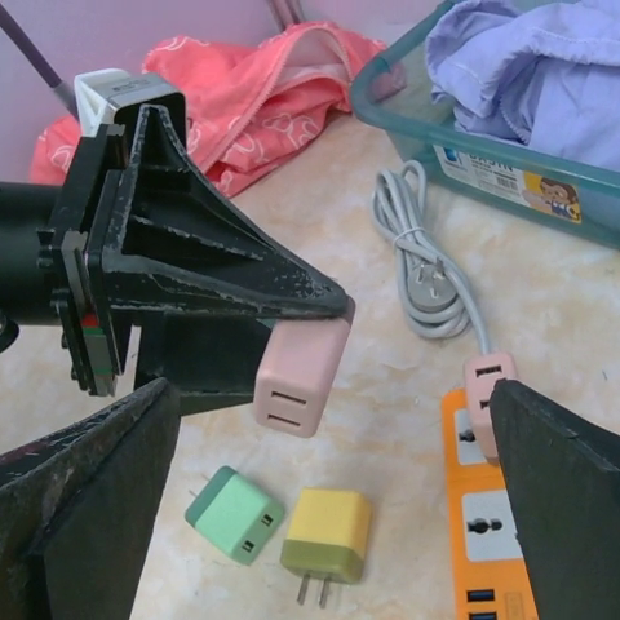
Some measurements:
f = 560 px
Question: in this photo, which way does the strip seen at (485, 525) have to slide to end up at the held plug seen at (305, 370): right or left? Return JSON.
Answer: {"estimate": "left"}

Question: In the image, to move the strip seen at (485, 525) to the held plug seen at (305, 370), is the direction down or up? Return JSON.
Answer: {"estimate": "up"}

